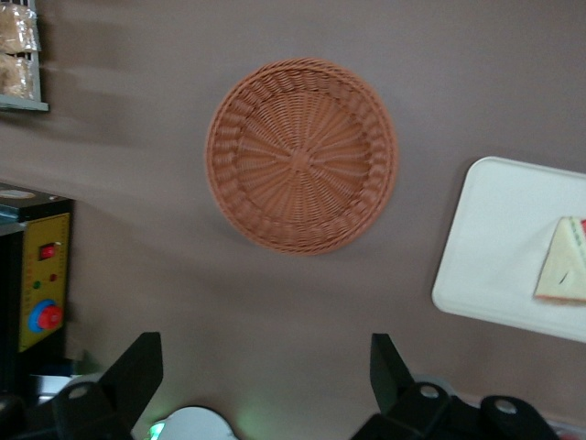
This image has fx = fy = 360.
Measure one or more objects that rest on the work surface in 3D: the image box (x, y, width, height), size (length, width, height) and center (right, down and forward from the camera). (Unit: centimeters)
brown wicker basket: [206, 59, 192, 195]; [28.5, 28.4, 5.3]; [1.2, -9.3, 56.3] cm

